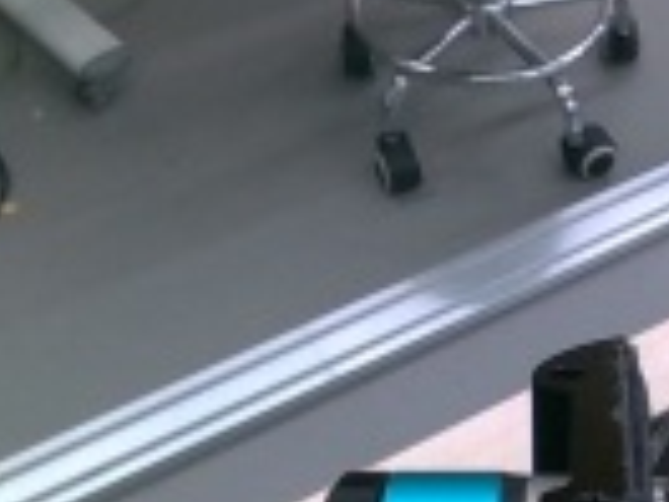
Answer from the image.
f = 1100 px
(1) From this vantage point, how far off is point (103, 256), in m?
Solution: From the viewpoint of this photo, point (103, 256) is 1.38 m away.
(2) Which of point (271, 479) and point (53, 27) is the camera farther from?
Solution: Of the two, point (271, 479) and point (53, 27), the farther is point (53, 27).
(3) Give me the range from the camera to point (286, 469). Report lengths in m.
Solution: The camera is separated from point (286, 469) by 1.13 m.
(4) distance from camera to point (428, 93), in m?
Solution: The scene depth at point (428, 93) is 1.49 m.
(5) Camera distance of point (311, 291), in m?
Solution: The camera sees point (311, 291) at a depth of 1.30 m.
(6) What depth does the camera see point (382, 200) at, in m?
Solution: The picture puts point (382, 200) at a depth of 1.38 m.
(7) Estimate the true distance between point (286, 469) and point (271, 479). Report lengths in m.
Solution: The distance separating point (286, 469) and point (271, 479) is roughly 0.02 m.
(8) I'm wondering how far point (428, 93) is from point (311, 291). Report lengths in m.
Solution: distance from point (311, 291) to point (428, 93) is roughly 0.35 m
